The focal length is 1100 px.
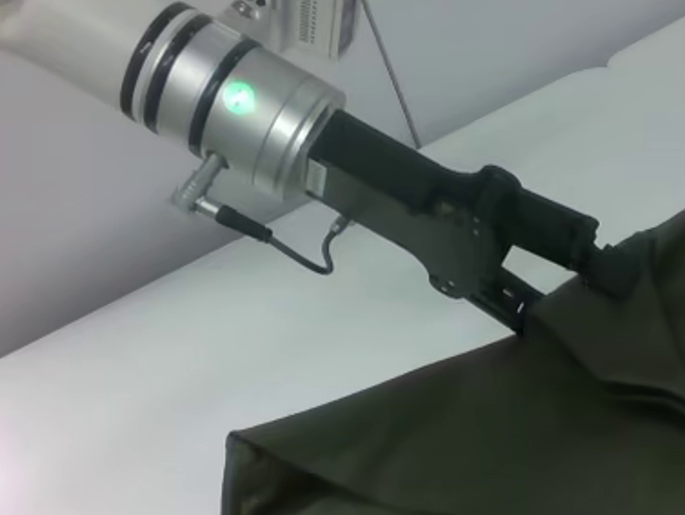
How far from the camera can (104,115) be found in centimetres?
82.0

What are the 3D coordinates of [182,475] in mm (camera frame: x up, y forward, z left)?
(-114, 581, 83)

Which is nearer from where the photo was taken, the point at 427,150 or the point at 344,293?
the point at 344,293

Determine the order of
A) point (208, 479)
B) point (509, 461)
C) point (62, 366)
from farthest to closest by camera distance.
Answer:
point (62, 366) > point (208, 479) > point (509, 461)

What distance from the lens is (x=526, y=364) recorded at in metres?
0.516

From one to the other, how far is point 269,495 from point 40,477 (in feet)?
0.631

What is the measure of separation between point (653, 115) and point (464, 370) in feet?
1.026

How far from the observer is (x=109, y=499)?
589 millimetres

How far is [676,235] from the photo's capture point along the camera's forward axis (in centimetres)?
57.0

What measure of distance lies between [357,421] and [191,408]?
16.3 centimetres

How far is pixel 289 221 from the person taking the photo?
84.6 centimetres

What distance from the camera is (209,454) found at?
58.8 cm

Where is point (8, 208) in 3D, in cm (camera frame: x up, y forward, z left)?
(3.5, 82.5, 24.2)

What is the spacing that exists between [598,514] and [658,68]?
19.28 inches

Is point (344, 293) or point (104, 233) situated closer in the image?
point (344, 293)

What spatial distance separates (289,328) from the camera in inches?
26.84

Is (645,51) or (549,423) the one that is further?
(645,51)

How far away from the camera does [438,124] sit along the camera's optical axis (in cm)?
89.2

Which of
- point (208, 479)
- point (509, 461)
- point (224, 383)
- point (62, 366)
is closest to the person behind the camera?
point (509, 461)

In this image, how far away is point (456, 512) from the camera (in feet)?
1.485

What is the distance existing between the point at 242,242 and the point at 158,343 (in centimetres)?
13.3

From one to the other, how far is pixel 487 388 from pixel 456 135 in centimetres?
39.1

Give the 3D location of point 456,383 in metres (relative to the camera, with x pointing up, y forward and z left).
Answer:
(-0.059, 0.515, -0.054)
